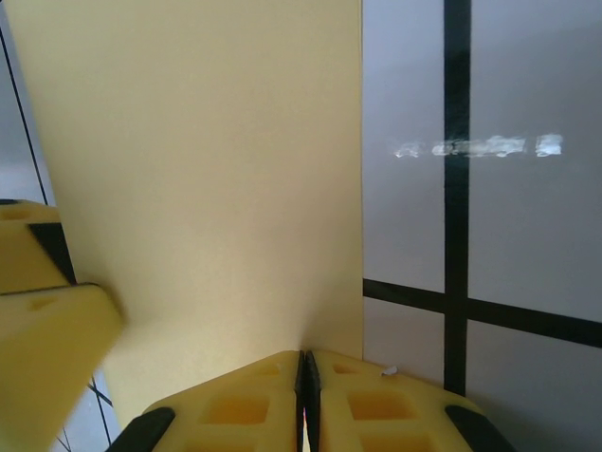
Could you estimate how far the surface at <14, 83> is from the camera in inches? Reply in plain English.
The surface at <14, 83> sits 6.9 inches from the camera.

What's the range from the camera to the surface at <441, 162> in inches? Reply in plain English.
The surface at <441, 162> sits 2.4 inches from the camera.

How far is the surface at <144, 272> beyond the surface at <238, 42> as seen from the camera in inches? Reply in plain English.
Behind the surface at <238, 42>, at a greater camera distance, sits the surface at <144, 272>, by 1.5 inches.

How far back from the lens is the surface at <22, 434> in inches? Reply in plain English.
The camera is separated from the surface at <22, 434> by 3.0 inches.

In this picture, how far from the camera is the surface at <406, 180> in inches? Reply in plain English.
The distance from the camera to the surface at <406, 180> comes out to 2.6 inches.

depth from camera for the surface at <267, 241>
Measure in inches. Reply in plain English.
The surface at <267, 241> lies at roughly 3.5 inches from the camera.

